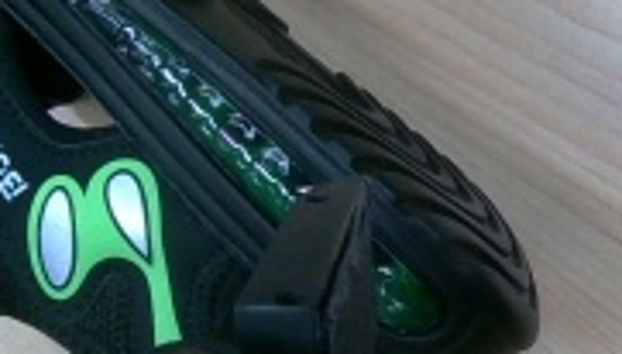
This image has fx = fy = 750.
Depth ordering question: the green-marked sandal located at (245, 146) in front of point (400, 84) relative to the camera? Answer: Yes.
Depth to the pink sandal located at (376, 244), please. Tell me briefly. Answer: The camera can't see the pink sandal from here.
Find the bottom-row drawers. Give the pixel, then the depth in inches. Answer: I don't see any bottom-row drawers in this image.
